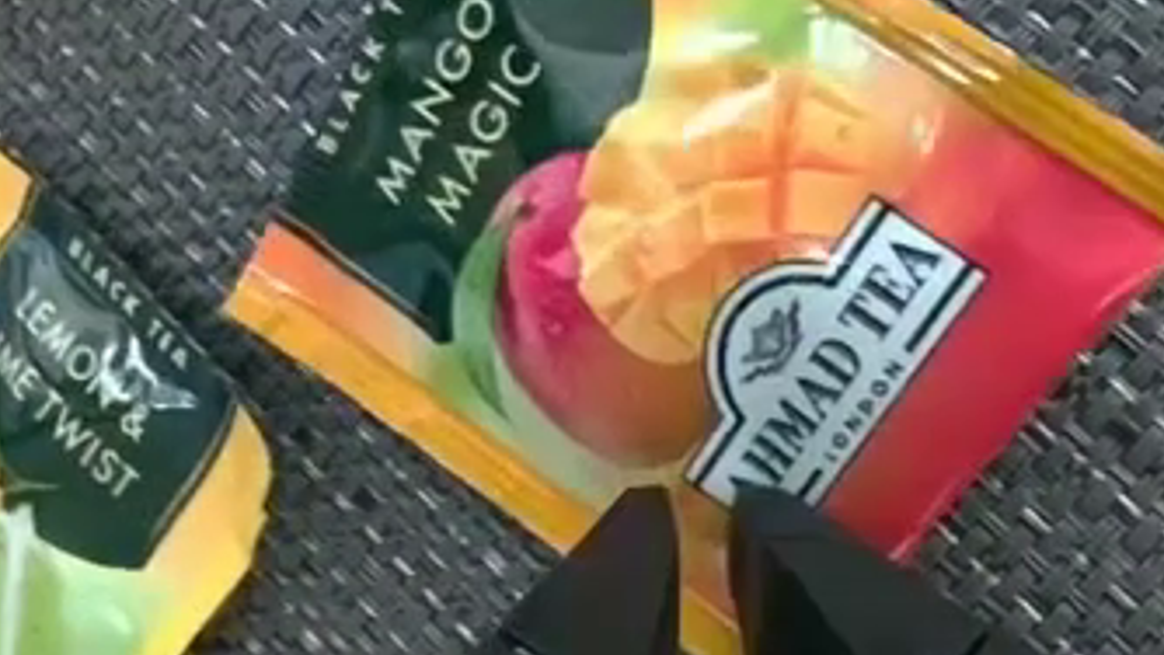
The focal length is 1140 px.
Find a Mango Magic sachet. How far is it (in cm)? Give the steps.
Position in the image: (709, 238)
Edges: (360, 44), (997, 446)
Size in pixels = √((997 − 360)² + (446 − 44)²) = 753 px
Real size ≈ 7.5 cm
Depth = focal length × real size ÷ size in pixels = 1140 × 7.5 ÷ 753 = 11.4 cm
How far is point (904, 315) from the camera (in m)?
0.10
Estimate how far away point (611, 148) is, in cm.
10.9
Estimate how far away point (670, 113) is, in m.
0.11
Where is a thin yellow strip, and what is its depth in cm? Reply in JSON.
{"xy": [925, 33], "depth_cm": 10.1}
